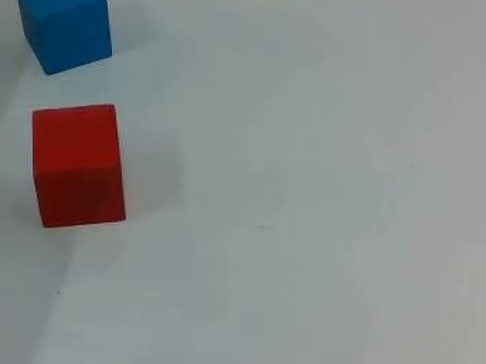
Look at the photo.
width across the red cube at pixel [77, 165]: 1.9 inches.
line length the blue cube at pixel [63, 16] to the red cube at pixel [77, 165]: 5.3 inches.
the blue cube at pixel [63, 16] depth estimate: 21.7 inches.
